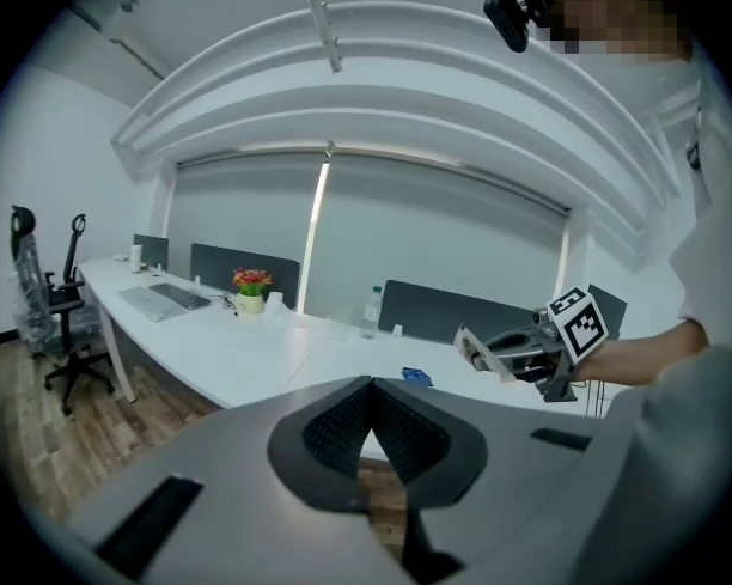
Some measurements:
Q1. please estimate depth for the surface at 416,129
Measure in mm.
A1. 771 millimeters

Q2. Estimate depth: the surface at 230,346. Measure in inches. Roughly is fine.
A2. 18 inches

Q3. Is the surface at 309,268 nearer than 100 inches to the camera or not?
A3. Yep

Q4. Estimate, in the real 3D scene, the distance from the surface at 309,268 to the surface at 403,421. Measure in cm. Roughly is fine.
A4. 114 centimeters

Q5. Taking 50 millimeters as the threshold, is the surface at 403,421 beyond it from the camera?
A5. Yep

